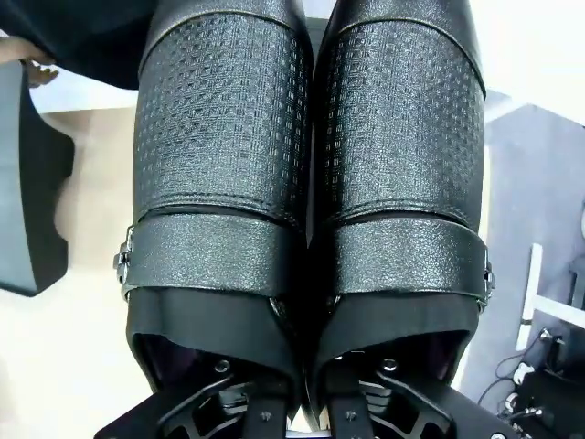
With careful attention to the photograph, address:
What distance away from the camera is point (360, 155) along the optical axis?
0.103 m

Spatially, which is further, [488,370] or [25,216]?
[488,370]

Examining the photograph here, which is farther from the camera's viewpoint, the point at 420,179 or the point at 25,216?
the point at 25,216

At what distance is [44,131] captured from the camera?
0.274 m

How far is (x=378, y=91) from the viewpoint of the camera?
0.101 m

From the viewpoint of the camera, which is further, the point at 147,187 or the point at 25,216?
the point at 25,216

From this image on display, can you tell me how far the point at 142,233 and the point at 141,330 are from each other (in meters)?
0.032

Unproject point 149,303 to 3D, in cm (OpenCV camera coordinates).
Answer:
(-4.6, 2.5, 9.7)

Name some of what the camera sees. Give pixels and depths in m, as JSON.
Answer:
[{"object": "stand", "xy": [27, 183], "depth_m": 0.258}]

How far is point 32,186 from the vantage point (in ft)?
0.874

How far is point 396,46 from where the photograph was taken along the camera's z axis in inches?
3.90

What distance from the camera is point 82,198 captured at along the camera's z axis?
33.5 cm

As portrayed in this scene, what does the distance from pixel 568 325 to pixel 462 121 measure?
5.759ft

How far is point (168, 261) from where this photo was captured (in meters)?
0.096

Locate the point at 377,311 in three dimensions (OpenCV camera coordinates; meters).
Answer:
(0.024, 0.025, 0.092)

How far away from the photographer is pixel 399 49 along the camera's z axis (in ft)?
0.325

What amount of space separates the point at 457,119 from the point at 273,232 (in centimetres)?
7.4

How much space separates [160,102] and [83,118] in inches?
12.83
